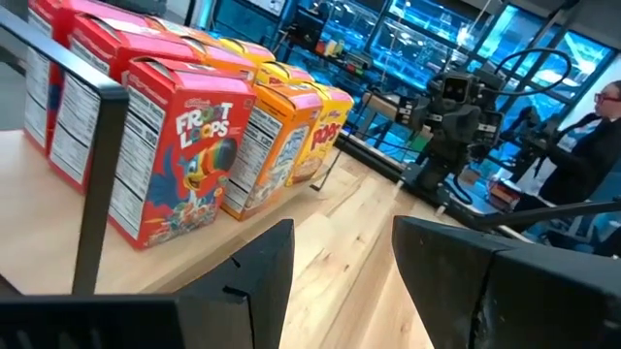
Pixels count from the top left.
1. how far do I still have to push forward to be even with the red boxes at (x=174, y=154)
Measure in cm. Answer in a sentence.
I'd say 8.3 cm.
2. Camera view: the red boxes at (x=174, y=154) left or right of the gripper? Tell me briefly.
Left!
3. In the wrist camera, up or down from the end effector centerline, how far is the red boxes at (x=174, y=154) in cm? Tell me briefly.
A correction of 0.4 cm up.
